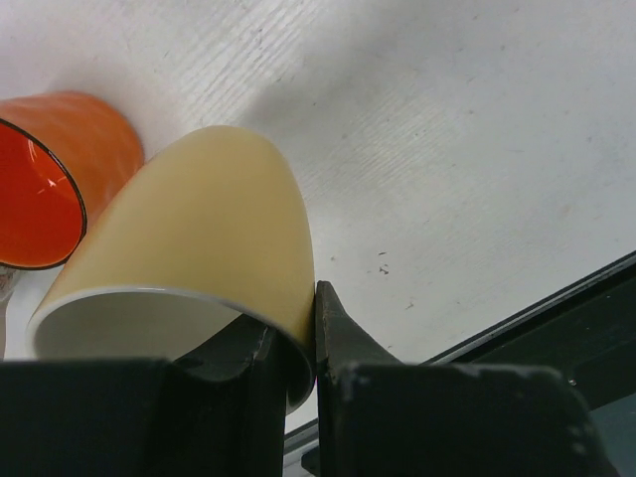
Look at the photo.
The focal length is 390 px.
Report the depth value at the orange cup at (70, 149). 19.7 cm
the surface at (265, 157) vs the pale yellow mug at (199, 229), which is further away the surface at (265, 157)
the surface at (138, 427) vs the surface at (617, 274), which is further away the surface at (617, 274)
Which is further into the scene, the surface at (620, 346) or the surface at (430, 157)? the surface at (620, 346)
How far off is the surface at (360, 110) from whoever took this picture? 25.5 cm
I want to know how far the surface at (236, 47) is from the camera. 23.8 cm
